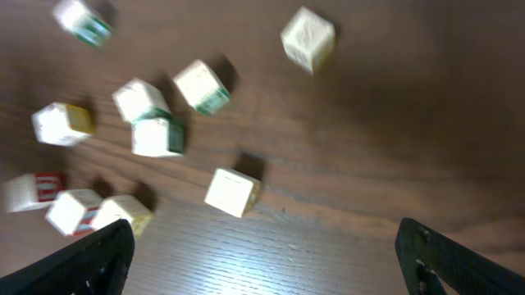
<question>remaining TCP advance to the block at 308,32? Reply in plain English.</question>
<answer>The gripper's remaining advance to be level with the block at 308,32 is 15.3 centimetres.</answer>
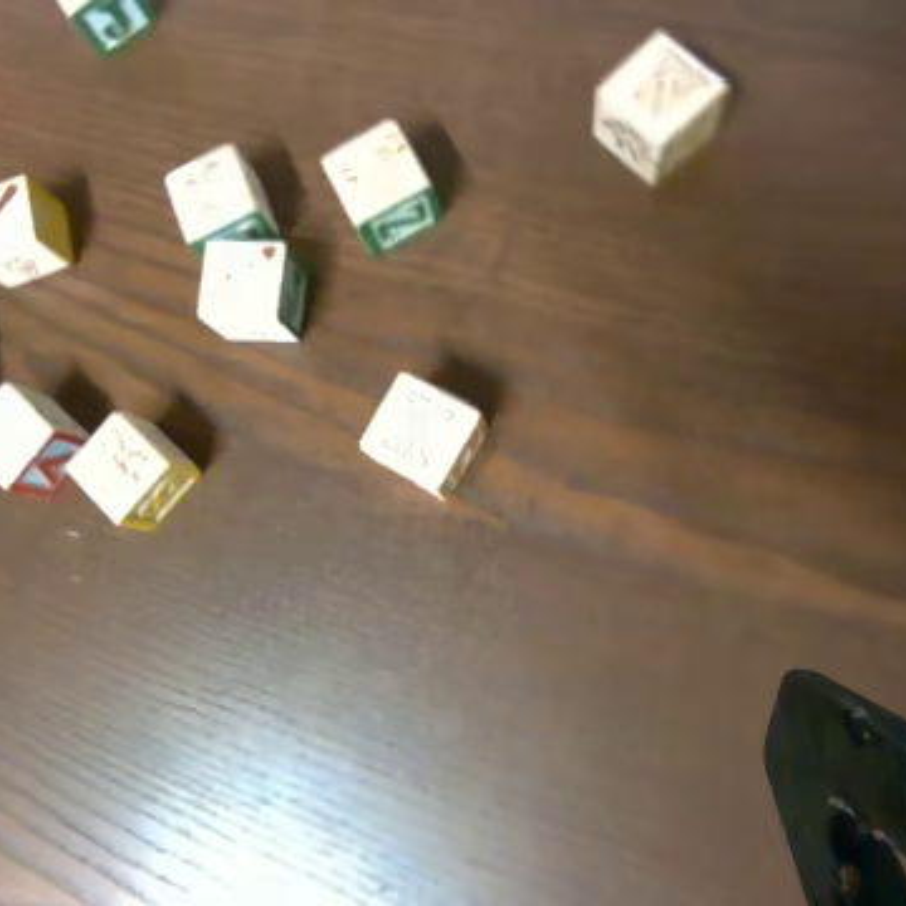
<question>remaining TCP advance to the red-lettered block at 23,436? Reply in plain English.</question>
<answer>The gripper's remaining advance to be level with the red-lettered block at 23,436 is 20.2 centimetres.</answer>
